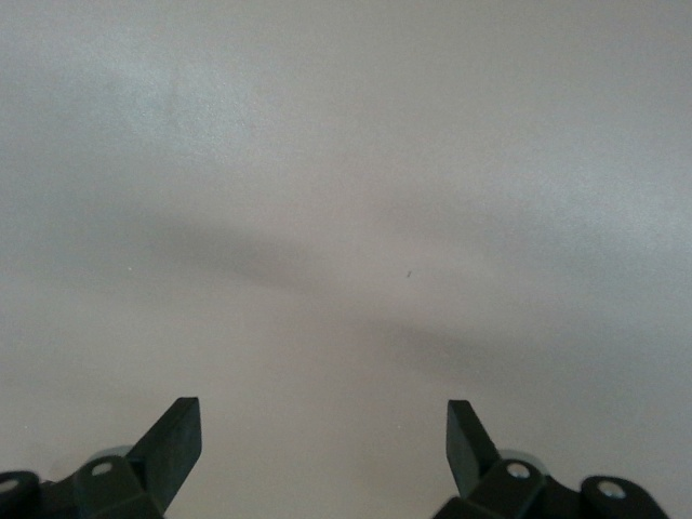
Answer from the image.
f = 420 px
Does the surface at [313, 38] appear deeper in the image than the surface at [65, 279]? Return a boolean.
false
Could you estimate how far the surface at [522, 127] is from the camera? Tell me briefly.
Estimated at 272 mm.
The surface at [37, 167] is how far from the surface at [522, 127]? Tell me briefly.
Just about 335 mm.
